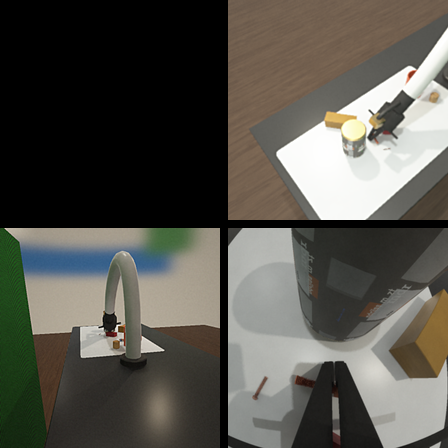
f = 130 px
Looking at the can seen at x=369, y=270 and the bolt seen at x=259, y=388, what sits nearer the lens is the can.
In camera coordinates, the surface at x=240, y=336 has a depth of 95 mm.
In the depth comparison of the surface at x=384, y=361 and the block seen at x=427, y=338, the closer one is the block seen at x=427, y=338.
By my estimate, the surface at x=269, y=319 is 104 mm from the camera.
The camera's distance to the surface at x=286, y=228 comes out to 144 mm.
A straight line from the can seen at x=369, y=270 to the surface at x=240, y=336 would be 119 mm long.
